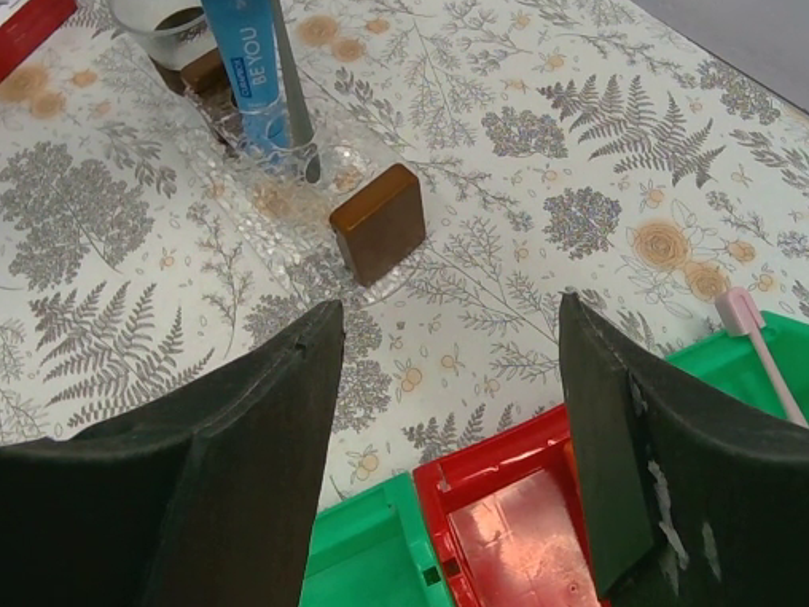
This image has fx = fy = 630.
the blue toothpaste located at (238,5) side relative to gripper (left/right): left
fingertip distance (the pink toothbrush located at (736,308)): 27.4 cm
tool tip to the blue toothpaste located at (238,5) along axis: 26.5 cm
